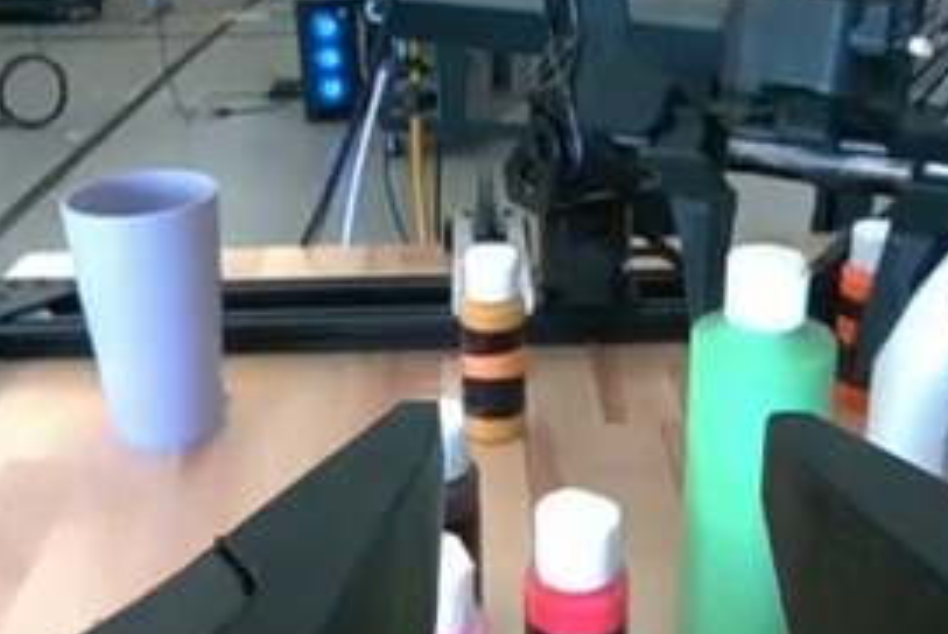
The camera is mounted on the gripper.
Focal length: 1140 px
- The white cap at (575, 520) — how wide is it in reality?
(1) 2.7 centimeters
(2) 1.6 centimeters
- 1
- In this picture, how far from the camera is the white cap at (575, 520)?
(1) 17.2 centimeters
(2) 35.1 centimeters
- 2
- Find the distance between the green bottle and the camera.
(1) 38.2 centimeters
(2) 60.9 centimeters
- 1
